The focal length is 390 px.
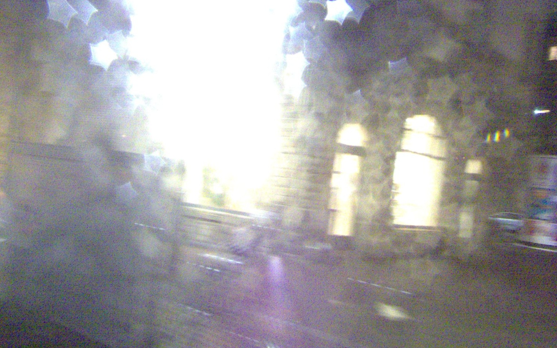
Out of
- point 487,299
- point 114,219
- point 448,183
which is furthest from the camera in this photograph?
point 448,183

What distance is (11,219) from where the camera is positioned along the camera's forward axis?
3.43 m

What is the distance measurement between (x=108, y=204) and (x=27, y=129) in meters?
8.38

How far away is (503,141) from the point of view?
12447 mm

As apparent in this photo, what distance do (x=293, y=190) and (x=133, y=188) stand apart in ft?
14.5

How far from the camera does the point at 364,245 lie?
847 centimetres

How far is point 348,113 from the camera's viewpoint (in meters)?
7.63

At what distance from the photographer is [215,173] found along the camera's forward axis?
28.5 ft

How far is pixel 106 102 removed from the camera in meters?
9.01

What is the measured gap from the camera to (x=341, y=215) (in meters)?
7.76

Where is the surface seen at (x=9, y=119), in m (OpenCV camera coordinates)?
(-7.03, -1.39, 9.63)

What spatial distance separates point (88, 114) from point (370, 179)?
22.3 ft

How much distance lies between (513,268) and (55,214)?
396 inches

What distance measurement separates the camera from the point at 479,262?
1001cm

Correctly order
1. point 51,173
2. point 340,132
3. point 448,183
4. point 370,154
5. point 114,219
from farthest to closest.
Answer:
point 448,183
point 370,154
point 340,132
point 51,173
point 114,219

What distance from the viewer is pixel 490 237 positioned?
491 inches

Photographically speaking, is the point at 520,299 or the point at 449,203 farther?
the point at 449,203

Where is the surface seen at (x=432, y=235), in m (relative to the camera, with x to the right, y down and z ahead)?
(3.86, 1.50, 10.10)

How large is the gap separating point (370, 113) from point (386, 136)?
0.71 meters

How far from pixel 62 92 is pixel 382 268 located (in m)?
8.32

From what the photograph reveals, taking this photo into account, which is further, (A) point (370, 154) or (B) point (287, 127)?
(A) point (370, 154)

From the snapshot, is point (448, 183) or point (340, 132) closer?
point (340, 132)

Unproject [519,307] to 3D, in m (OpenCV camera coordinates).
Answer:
(3.60, 1.93, 6.09)
